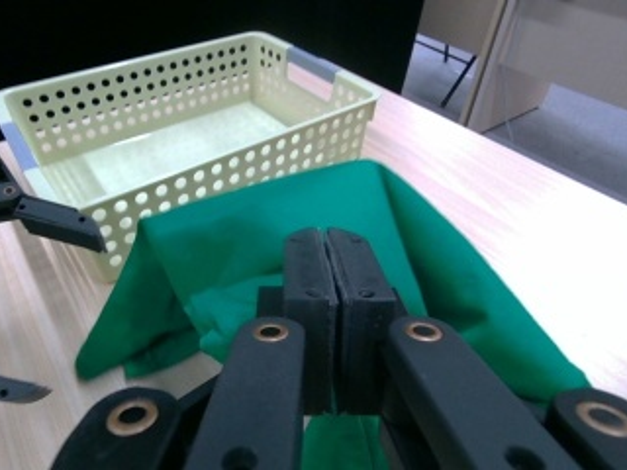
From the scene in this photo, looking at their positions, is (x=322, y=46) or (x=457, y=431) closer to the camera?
(x=457, y=431)

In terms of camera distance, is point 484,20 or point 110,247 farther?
point 484,20

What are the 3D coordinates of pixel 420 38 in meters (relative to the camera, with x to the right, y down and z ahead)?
(0.660, -1.225, 2.696)

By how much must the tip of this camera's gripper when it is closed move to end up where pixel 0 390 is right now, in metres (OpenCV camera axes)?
(-0.123, 0.055, 0.045)

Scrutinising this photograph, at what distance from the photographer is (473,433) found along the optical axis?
4.9 centimetres

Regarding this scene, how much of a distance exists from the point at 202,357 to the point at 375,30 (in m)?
1.447

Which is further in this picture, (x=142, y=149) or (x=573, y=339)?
(x=142, y=149)

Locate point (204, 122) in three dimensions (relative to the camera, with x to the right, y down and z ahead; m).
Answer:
(-0.129, -0.134, 0.497)

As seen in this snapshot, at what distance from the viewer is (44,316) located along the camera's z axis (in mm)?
292

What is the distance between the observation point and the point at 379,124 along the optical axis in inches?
20.59

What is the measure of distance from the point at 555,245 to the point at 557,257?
15 millimetres

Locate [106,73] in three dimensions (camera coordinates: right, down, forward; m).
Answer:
(-0.206, -0.162, 0.409)

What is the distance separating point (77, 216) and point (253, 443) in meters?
0.188

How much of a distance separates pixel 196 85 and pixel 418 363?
484 mm

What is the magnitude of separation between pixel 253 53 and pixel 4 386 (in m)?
0.447

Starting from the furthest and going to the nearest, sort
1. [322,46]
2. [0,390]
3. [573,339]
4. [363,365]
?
1. [322,46]
2. [573,339]
3. [0,390]
4. [363,365]

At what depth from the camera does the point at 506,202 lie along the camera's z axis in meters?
0.423

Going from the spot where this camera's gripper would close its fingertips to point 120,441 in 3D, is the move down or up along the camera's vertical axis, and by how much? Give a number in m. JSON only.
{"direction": "down", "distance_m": 0.018}

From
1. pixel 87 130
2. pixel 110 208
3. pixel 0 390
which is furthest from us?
pixel 87 130

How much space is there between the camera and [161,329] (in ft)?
0.876

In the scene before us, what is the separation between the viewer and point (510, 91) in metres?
1.857

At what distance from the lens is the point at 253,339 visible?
0.067 m

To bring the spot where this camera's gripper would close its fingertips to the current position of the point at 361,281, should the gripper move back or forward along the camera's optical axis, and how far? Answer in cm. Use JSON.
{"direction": "back", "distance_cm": 2.9}

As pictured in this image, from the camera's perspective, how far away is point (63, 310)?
297mm

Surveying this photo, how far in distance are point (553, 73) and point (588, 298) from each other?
147.2 cm

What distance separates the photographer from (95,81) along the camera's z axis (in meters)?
0.406

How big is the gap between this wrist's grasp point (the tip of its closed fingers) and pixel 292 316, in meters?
0.037
